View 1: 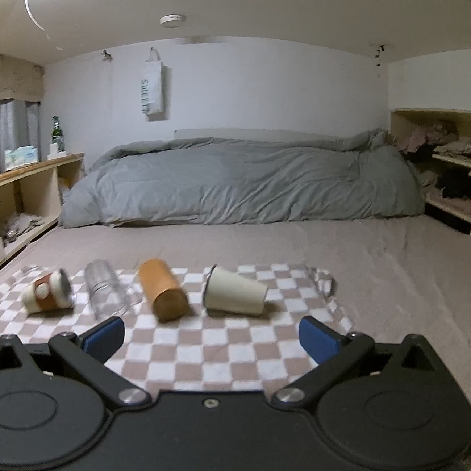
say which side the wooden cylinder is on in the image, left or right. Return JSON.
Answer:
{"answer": "left"}
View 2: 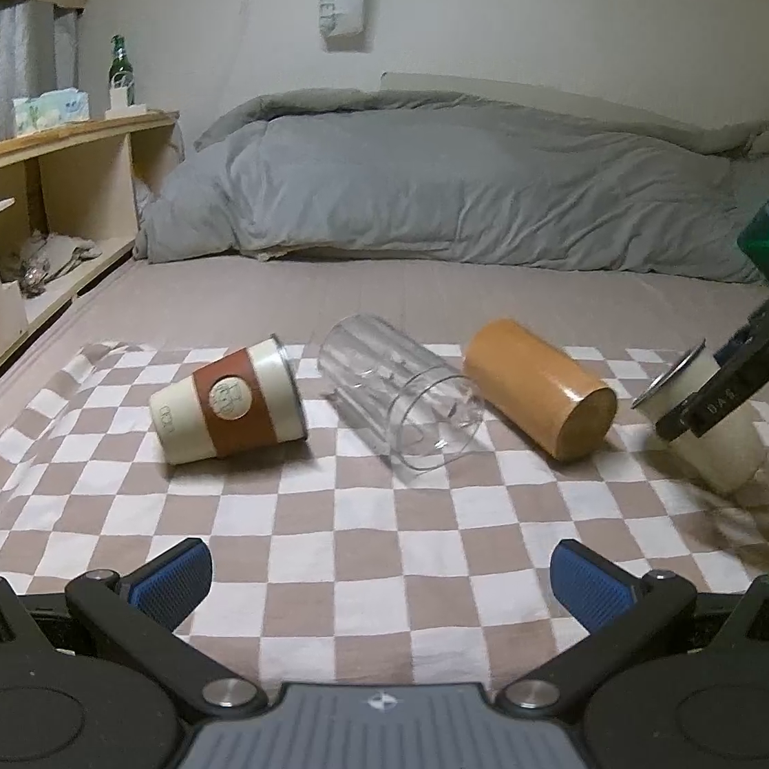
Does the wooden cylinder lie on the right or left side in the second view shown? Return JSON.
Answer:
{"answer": "right"}
